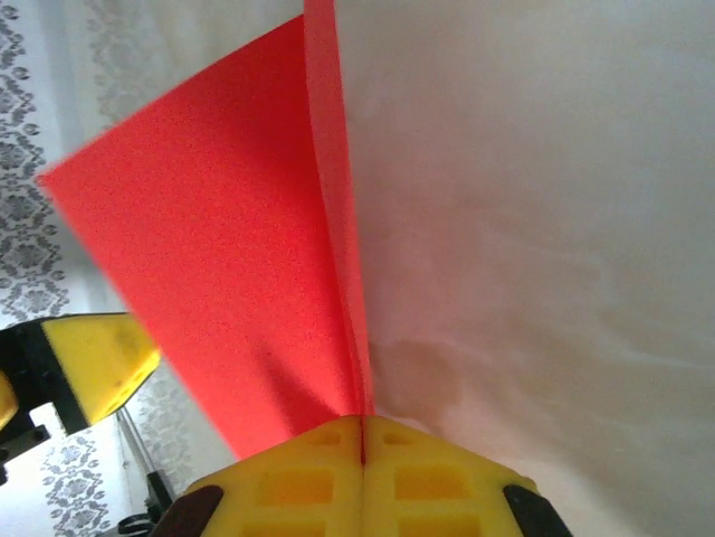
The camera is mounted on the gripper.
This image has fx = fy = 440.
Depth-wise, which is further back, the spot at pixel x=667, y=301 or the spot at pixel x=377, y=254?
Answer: the spot at pixel x=377, y=254
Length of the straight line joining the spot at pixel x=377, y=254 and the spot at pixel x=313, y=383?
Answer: Around 40 mm.
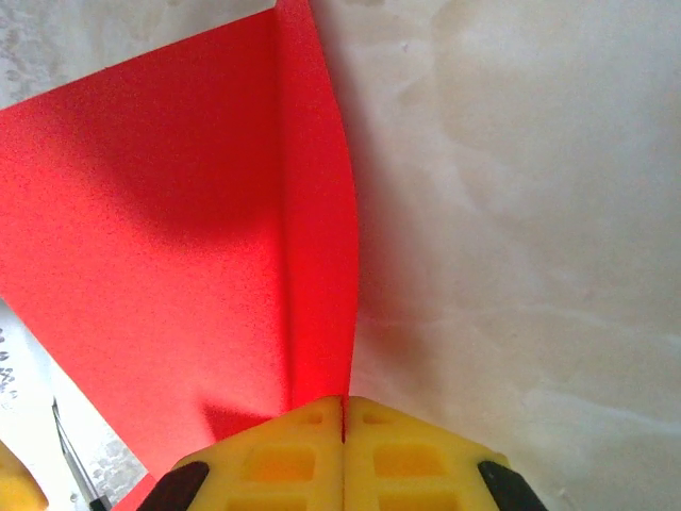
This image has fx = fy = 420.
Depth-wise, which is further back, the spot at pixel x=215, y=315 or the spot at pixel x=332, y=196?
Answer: the spot at pixel x=215, y=315
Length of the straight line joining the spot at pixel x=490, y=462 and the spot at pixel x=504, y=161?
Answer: Around 46 mm.
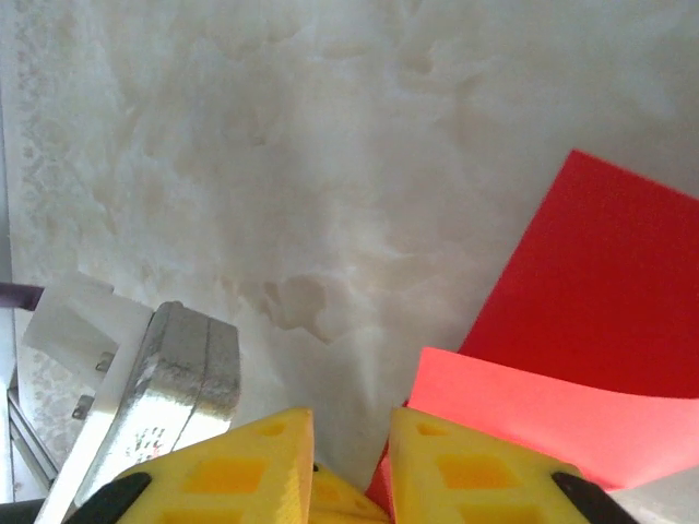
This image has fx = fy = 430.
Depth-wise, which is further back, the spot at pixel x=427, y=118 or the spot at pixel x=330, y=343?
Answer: the spot at pixel x=330, y=343
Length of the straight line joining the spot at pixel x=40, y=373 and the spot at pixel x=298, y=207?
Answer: Around 477 mm.
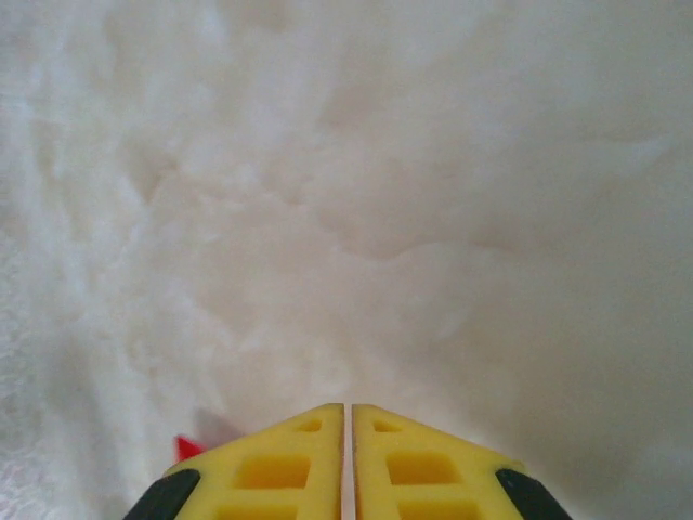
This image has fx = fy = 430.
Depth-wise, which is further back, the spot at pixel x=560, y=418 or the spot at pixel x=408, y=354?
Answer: the spot at pixel x=408, y=354
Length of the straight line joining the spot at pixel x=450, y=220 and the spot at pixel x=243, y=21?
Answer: Around 93 mm.
